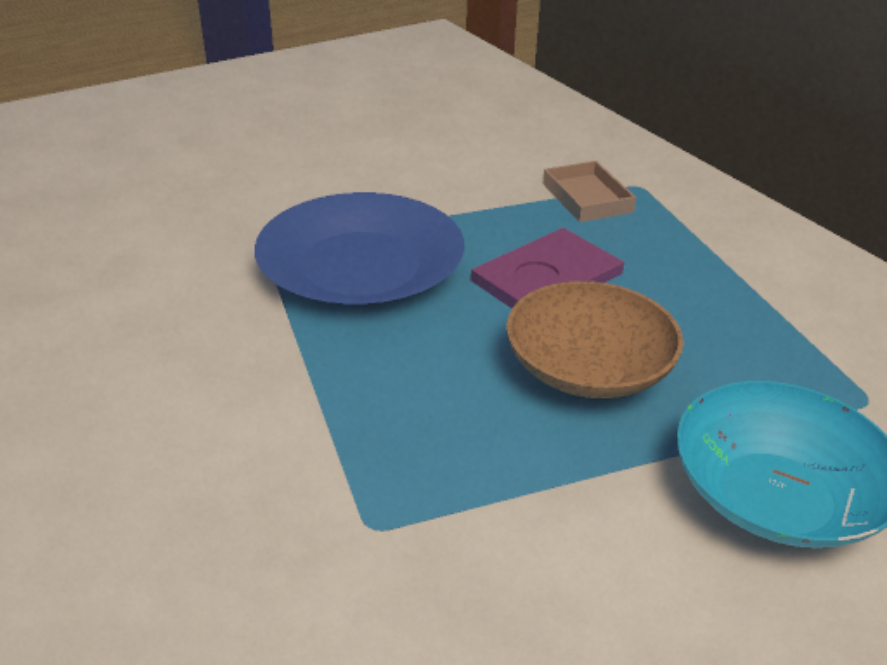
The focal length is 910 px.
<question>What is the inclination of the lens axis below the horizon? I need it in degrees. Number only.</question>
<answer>37</answer>
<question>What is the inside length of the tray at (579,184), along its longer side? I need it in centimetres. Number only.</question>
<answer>7.6</answer>
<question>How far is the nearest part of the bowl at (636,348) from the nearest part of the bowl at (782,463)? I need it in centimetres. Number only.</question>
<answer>3.0</answer>
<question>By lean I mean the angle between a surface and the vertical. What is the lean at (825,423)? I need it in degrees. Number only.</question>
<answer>40</answer>
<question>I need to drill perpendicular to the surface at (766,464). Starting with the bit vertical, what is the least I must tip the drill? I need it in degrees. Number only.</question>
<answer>0</answer>
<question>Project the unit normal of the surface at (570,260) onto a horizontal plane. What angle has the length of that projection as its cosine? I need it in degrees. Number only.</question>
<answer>90</answer>
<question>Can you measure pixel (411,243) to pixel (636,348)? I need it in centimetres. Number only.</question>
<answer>23.5</answer>
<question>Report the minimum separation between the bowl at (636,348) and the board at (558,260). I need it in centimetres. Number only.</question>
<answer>1.9</answer>
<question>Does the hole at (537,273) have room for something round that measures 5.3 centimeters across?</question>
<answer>no</answer>
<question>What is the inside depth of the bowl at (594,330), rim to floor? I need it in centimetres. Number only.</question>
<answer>3.5</answer>
